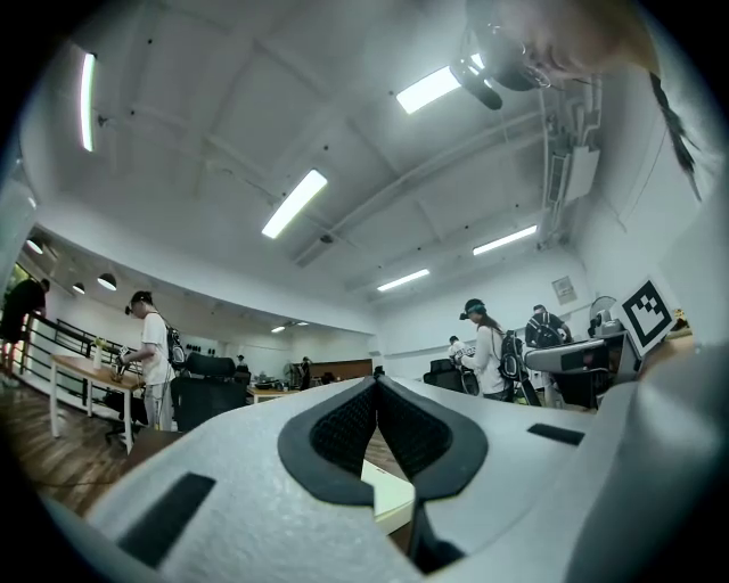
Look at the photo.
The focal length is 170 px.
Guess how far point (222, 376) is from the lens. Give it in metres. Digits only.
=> 0.924
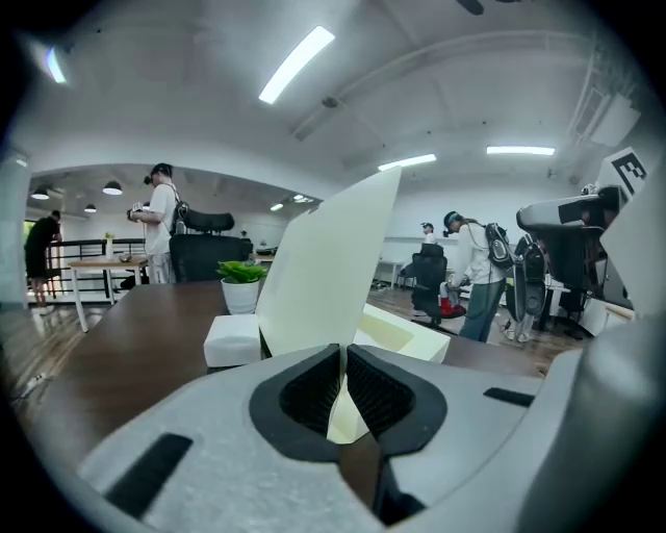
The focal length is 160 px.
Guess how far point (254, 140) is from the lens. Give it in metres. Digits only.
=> 2.280
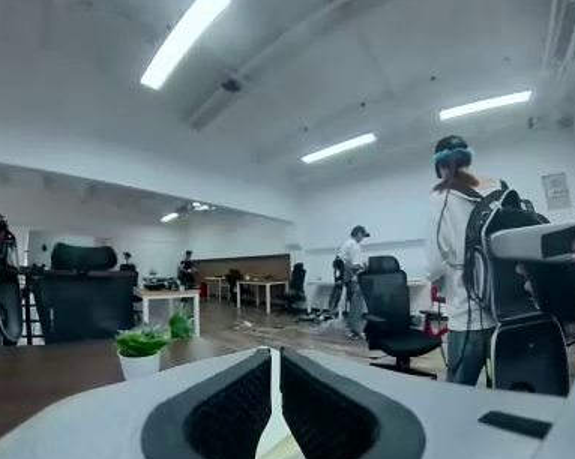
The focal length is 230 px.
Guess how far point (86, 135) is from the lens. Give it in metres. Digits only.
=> 2.151
